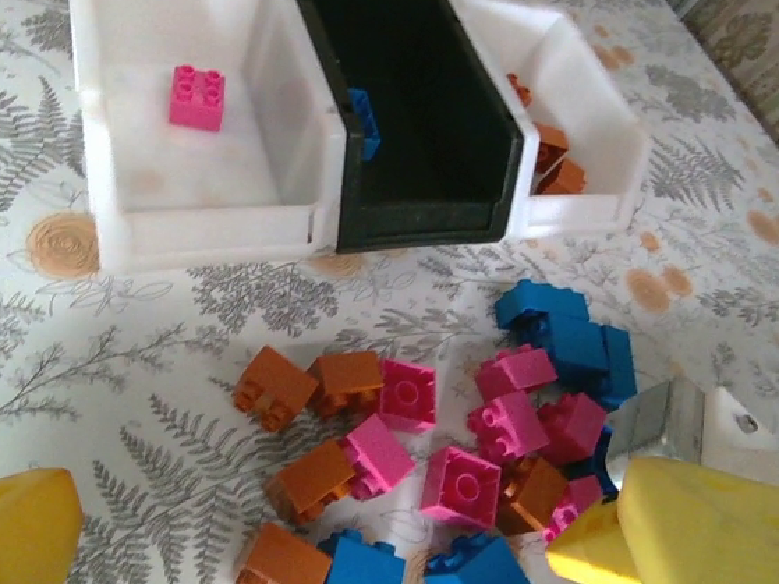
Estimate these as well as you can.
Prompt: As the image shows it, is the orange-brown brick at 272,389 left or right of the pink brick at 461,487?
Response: left

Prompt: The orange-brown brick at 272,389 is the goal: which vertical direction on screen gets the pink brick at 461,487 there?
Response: up

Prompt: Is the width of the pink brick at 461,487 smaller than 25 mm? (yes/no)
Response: no

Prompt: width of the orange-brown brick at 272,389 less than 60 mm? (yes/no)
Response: yes

